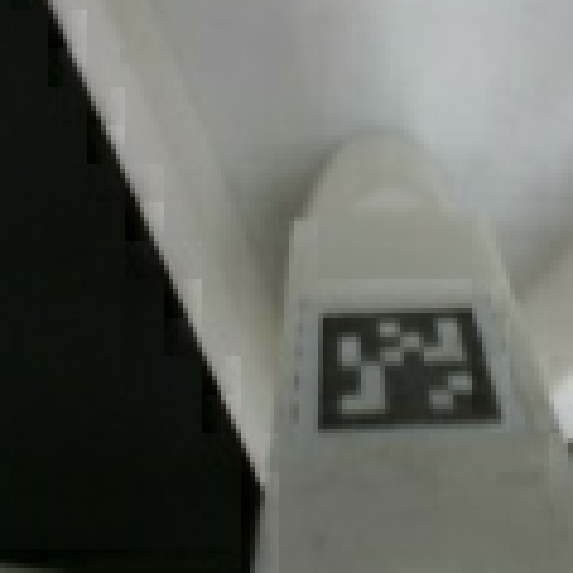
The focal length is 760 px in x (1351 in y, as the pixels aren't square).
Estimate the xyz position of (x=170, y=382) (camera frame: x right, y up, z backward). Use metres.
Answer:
(-0.024, -0.011, -0.162)

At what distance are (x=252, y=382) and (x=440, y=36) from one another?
5.2 centimetres

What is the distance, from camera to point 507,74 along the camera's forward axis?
14.5 centimetres

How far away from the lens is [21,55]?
15.1 cm

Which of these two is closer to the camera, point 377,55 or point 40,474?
point 377,55

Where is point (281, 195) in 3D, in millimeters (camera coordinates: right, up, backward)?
(-1, 10, -152)

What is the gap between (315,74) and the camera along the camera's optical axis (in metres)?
0.147

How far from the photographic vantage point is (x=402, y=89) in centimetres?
14.7

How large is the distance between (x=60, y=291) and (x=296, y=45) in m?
0.056

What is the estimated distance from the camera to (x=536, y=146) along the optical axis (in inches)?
5.82

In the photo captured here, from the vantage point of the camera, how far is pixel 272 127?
14.9 centimetres

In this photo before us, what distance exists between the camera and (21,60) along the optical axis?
15.1cm

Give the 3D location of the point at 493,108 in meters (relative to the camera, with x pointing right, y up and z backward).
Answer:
(0.041, 0.020, -0.147)

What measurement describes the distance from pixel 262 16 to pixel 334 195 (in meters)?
0.024

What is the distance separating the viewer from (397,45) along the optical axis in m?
0.145

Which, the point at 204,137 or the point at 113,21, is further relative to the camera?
the point at 204,137

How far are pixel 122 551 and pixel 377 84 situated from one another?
0.260 ft

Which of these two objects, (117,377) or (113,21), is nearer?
(113,21)

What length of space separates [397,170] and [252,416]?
38mm

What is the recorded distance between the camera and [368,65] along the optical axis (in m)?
0.146

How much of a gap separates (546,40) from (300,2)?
4.8 cm
